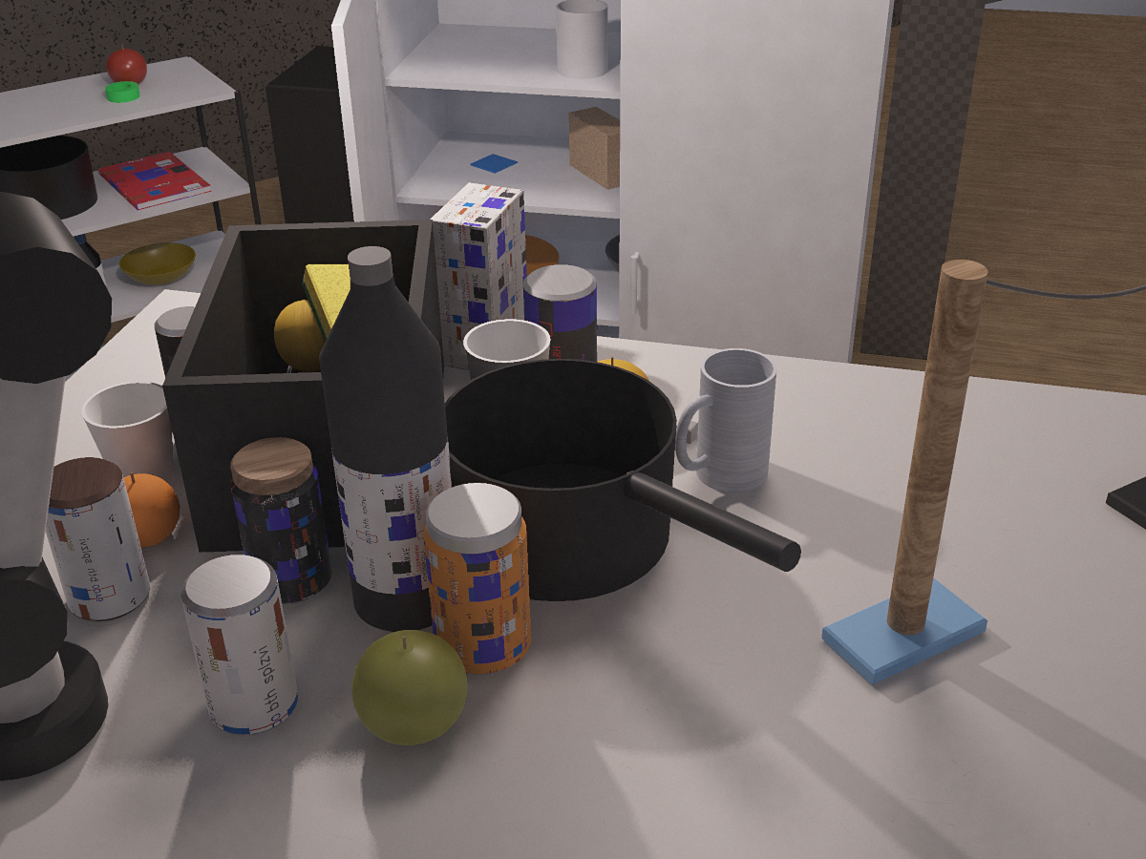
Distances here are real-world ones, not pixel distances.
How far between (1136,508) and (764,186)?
1.009m

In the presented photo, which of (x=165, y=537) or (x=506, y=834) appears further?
(x=165, y=537)

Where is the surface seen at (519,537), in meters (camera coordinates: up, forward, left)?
(-0.079, 0.963, 0.039)

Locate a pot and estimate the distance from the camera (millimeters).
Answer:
(586,446), 1222 millimeters

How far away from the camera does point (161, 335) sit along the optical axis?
1200 mm

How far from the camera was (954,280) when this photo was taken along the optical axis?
85.2cm

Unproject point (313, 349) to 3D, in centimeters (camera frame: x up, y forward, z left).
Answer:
(7.3, 120.2, 23.7)

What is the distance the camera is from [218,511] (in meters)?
1.117

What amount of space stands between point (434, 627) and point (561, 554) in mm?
118

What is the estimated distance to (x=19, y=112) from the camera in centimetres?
223.2

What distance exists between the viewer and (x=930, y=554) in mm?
976

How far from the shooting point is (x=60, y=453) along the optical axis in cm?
127.0

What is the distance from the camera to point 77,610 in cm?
106.1

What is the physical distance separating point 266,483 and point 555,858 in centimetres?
35.9

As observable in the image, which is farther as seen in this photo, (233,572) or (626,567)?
(626,567)

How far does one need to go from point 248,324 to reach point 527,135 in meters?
1.201

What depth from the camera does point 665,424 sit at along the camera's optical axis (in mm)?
1131
